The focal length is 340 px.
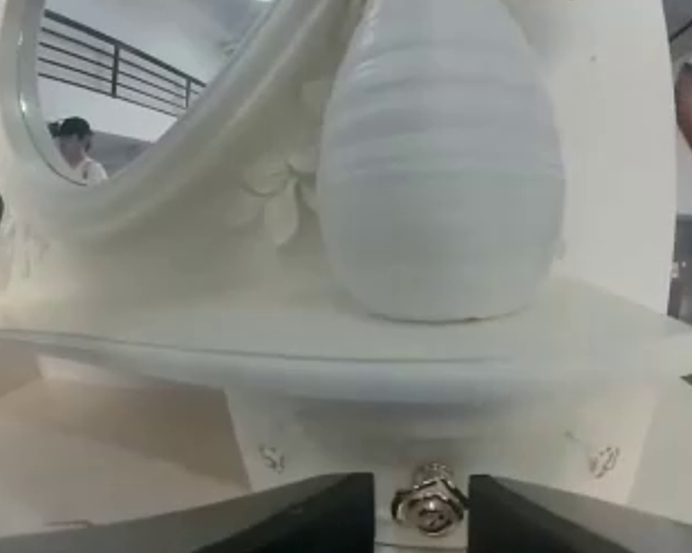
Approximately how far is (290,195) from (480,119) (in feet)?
0.512

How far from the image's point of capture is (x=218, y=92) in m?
0.222

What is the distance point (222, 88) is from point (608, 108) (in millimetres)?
274

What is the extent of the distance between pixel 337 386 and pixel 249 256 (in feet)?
0.558

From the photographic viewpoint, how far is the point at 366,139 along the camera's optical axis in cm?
11.1

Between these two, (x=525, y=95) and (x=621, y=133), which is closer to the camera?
(x=525, y=95)

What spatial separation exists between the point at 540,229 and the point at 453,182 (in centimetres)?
3.6

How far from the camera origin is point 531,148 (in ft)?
0.324

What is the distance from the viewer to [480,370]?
0.093m

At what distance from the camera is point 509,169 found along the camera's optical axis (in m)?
0.097

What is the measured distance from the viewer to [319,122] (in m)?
0.216

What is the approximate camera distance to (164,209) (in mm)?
253

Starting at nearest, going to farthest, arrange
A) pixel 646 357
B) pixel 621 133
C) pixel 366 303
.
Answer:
pixel 646 357
pixel 366 303
pixel 621 133

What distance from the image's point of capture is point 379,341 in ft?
0.345

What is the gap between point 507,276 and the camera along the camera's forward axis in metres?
0.105

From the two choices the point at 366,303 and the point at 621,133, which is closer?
the point at 366,303

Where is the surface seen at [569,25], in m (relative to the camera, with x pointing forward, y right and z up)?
(0.189, 0.154, 0.196)

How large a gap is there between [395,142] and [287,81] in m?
0.148

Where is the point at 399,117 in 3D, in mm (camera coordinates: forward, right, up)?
(103, 15, 51)

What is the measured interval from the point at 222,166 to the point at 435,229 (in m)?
0.186

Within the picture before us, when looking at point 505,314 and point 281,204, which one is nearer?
point 505,314

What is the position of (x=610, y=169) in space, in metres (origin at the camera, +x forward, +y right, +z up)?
(0.198, 0.189, 0.086)

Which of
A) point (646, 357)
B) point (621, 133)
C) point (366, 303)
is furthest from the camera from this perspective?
point (621, 133)
